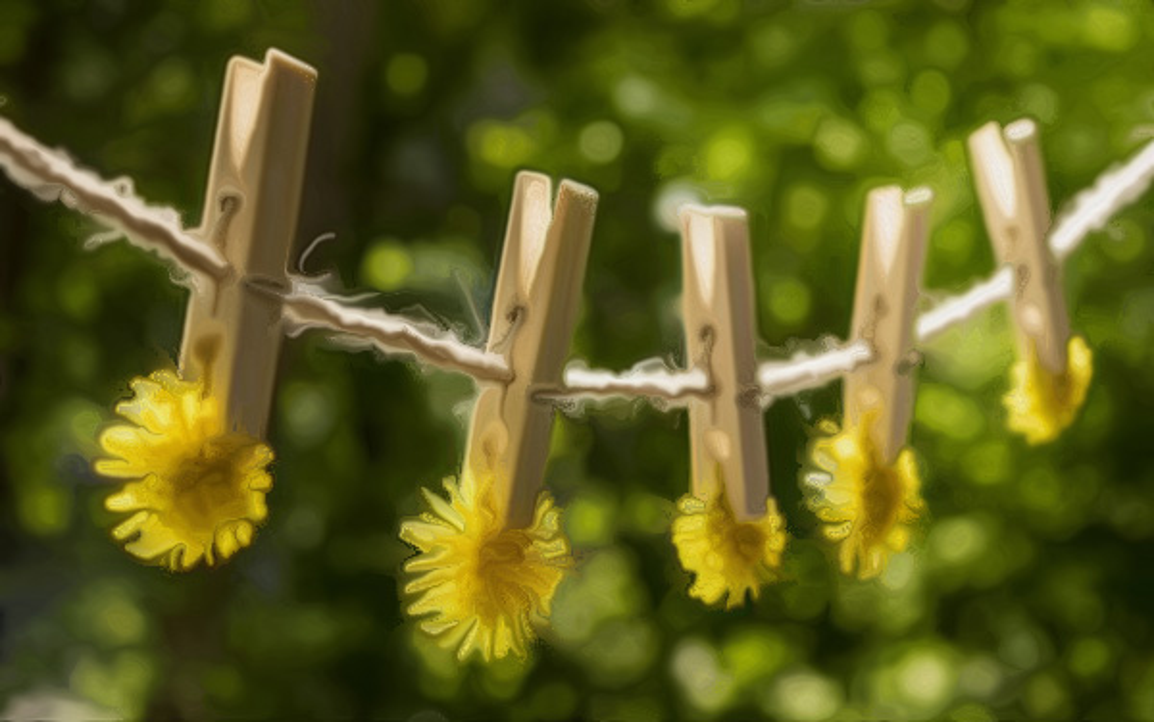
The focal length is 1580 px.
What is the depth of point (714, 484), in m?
0.333
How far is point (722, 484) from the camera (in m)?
0.333
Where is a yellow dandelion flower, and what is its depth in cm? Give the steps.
Pixel: (183, 476)
Edges: (141, 378), (216, 561)
Apparent size = sqrt((216 - 141)**2 + (561 - 378)**2) = 198 px
Actual size ~ 3.5 cm
Distance = focal length * actual size / apparent size = 1580 * 3.5 / 198 = 27.9 cm
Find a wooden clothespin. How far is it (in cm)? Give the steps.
Pixel: (250, 235)
Edges: (231, 428), (274, 51)
Apparent size = sqrt((274 - 231)**2 + (428 - 51)**2) = 379 px
Actual size ~ 6.8 cm
Distance = focal length * actual size / apparent size = 1580 * 6.8 / 379 = 28.3 cm
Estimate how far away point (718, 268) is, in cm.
32.5
